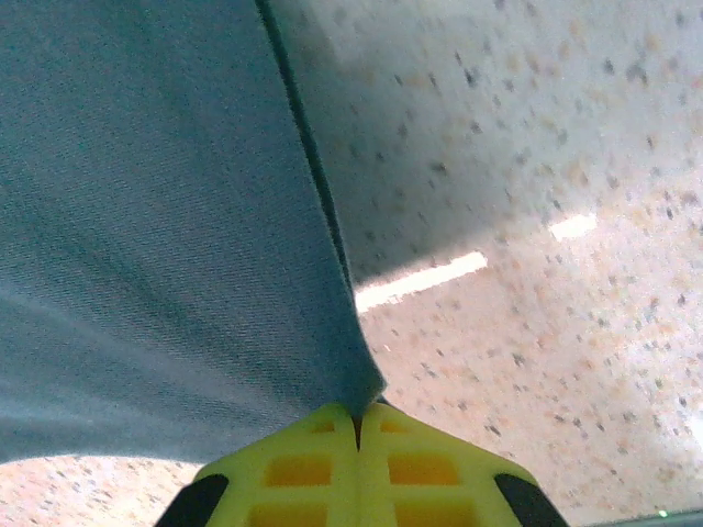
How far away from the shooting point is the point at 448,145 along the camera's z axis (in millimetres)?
110

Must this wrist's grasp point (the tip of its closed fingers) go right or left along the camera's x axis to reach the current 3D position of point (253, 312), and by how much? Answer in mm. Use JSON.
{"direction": "left", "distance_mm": 31}

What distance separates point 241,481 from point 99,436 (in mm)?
143

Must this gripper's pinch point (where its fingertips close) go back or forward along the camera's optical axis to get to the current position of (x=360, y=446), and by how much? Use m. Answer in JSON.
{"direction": "back", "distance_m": 0.021}

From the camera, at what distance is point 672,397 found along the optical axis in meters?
0.13

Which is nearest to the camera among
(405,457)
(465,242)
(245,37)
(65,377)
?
(405,457)

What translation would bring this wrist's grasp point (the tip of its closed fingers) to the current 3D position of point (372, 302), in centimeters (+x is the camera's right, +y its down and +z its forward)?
(0.5, -2.4, 4.0)

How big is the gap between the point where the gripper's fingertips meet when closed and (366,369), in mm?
18

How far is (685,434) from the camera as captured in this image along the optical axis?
0.454 feet

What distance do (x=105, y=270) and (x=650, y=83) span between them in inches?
5.94

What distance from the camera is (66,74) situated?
10.8cm

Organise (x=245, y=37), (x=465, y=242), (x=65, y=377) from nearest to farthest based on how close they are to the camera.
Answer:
1. (x=245, y=37)
2. (x=465, y=242)
3. (x=65, y=377)

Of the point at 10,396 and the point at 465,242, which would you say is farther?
the point at 10,396

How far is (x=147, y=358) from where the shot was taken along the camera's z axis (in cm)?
13.9

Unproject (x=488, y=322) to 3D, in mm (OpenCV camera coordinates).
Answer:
(41, 17, 131)

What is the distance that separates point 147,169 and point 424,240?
0.257 ft

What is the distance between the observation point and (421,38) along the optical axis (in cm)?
10.1

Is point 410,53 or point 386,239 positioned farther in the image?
point 386,239

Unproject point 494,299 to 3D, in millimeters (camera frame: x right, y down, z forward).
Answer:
(42, 9, 127)

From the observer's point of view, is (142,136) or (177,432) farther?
(177,432)

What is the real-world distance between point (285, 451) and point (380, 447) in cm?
1.6

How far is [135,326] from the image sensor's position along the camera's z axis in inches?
5.17

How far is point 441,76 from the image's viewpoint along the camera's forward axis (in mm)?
104

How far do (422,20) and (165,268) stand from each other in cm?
9.5

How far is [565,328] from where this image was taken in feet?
0.42

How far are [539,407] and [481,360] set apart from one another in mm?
27

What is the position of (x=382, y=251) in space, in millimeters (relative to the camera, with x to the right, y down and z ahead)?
(9, -5, 125)
